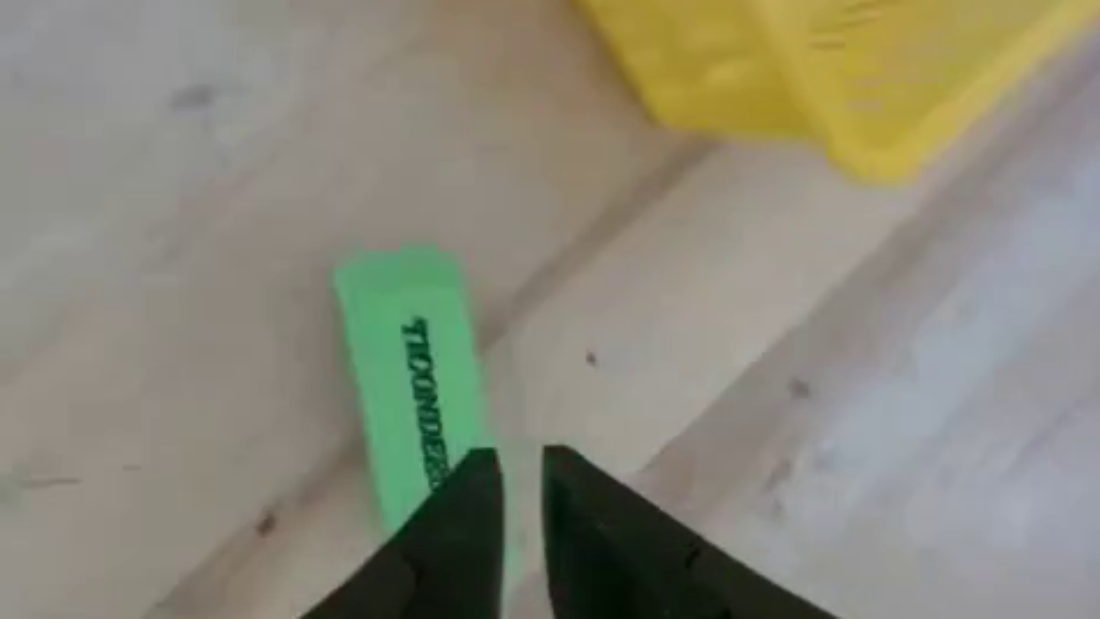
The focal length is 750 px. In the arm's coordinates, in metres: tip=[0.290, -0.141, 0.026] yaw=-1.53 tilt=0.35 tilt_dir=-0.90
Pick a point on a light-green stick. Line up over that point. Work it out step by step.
Light-green stick: pixel (420, 388)
Spot straight below the gripper: (466, 435)
Gap right in the image ≈ -0.007 m
Gap up in the image ≈ 0.008 m
Image right, in the arm's axes = (cos(yaw), sin(yaw)) = (cos(-1.53), sin(-1.53)) = (0.041, -0.999)
Image up, in the arm's axes = (-sin(yaw), cos(yaw)) = (0.999, 0.041)
Move = gap right × image right + gap up × image up = -0.007 × (0.041, -0.999) + 0.008 × (0.999, 0.041) = (0.008, 0.007) m
New position = tip + move = (0.290, -0.141) + (0.008, 0.007) = (0.298, -0.134) m
Distance to move = √(0.008² + 0.007²) = 0.011 m
Lined up already (within 0.02 m)? 0.011 < 0.02, so yes
